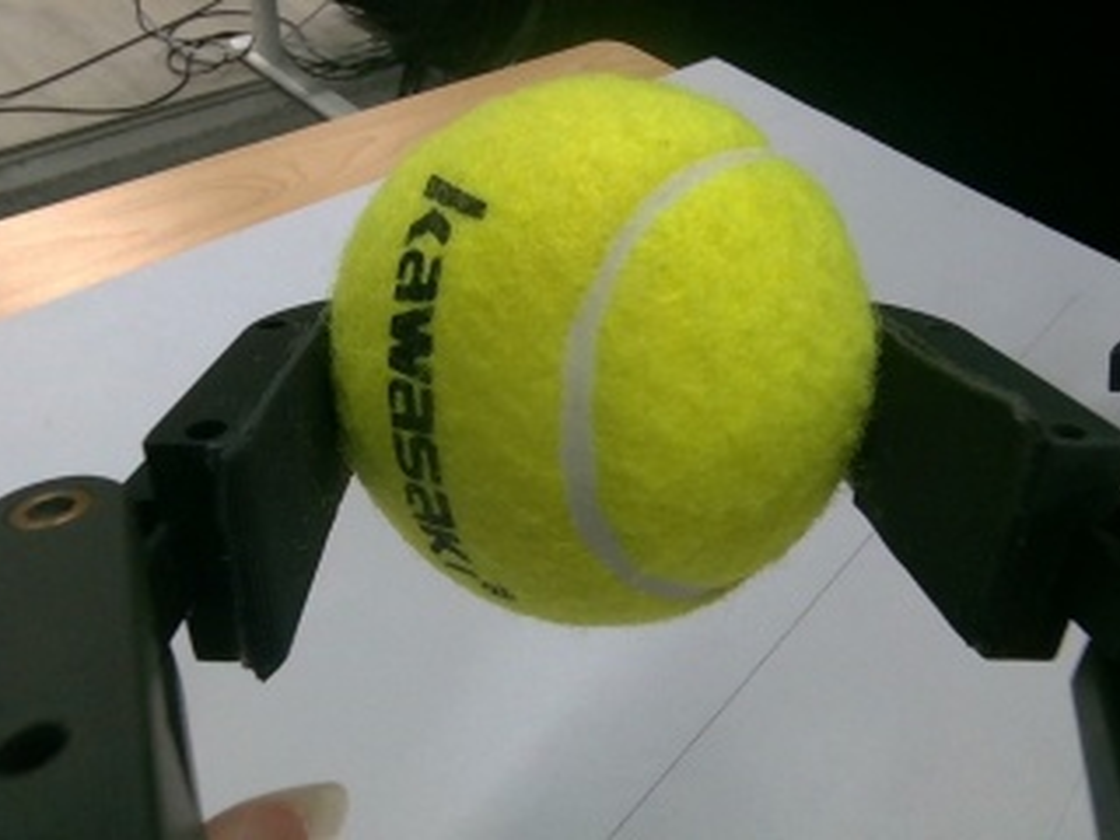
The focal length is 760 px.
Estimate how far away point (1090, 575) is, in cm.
7.3
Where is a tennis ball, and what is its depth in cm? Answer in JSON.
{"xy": [603, 323], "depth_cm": 6.4}
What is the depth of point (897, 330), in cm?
9.1
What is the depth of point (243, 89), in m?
1.847
